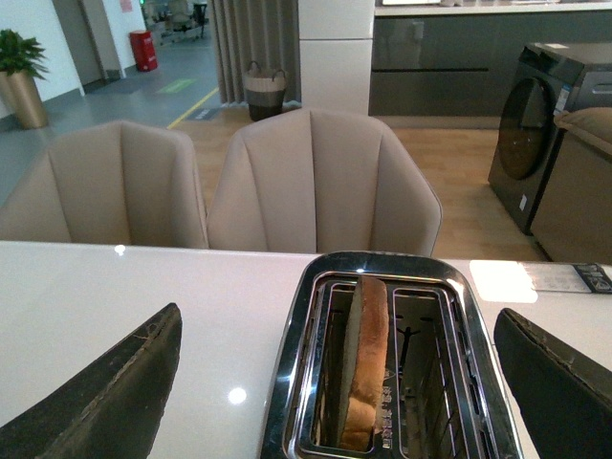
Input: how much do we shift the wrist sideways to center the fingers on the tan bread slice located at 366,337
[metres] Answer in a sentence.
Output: With respect to the gripper tips, the lateral displacement of the tan bread slice located at 366,337 is 0.029 metres right.
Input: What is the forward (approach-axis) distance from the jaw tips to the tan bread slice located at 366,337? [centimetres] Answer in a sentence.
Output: Only counting the approach direction, the tan bread slice located at 366,337 is forward of the fingertip plane by 9.5 centimetres.
